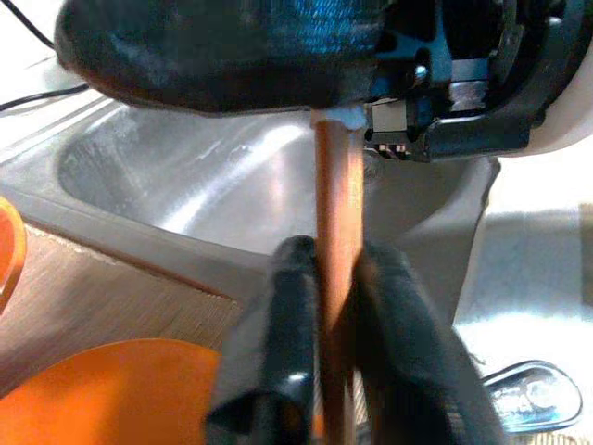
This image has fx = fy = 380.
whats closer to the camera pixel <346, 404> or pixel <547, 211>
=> Going with pixel <346, 404>.
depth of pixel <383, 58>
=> 0.070 m or so.
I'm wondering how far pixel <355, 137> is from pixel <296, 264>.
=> Straight line: 0.031 m.
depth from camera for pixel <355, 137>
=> It's roughly 0.083 m from the lens.
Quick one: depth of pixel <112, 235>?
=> The camera is 0.230 m from pixel <112, 235>.
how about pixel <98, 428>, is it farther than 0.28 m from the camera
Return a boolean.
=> False
